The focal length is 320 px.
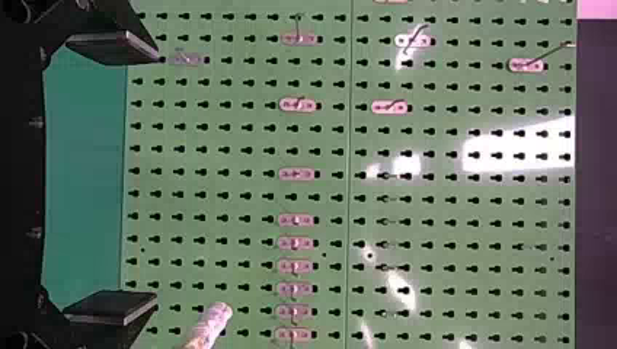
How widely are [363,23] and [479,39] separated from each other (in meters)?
0.262

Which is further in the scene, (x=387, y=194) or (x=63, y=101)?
(x=387, y=194)

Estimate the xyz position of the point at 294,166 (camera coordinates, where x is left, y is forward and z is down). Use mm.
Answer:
(28, 690, -22)

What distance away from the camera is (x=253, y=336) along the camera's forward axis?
684 mm

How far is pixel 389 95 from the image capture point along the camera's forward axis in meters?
0.693

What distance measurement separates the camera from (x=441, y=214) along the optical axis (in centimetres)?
68.5

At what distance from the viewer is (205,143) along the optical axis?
0.693 m

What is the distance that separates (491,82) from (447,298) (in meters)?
0.487

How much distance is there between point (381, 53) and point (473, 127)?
0.260m

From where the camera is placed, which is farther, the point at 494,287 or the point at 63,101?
the point at 494,287

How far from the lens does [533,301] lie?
2.230ft

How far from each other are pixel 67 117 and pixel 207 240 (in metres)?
0.346

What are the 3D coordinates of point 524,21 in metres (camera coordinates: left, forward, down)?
(-0.488, 0.699, -0.350)

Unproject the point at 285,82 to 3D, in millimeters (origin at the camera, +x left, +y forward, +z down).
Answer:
(48, 694, -209)

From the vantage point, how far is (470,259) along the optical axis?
68.3 cm

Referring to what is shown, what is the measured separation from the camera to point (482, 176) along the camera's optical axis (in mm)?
686

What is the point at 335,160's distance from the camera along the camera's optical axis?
2.263ft

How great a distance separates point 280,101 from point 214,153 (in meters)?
0.185

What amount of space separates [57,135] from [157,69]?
265 mm

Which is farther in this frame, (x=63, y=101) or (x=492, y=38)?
(x=492, y=38)

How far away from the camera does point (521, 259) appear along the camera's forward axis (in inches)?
26.84
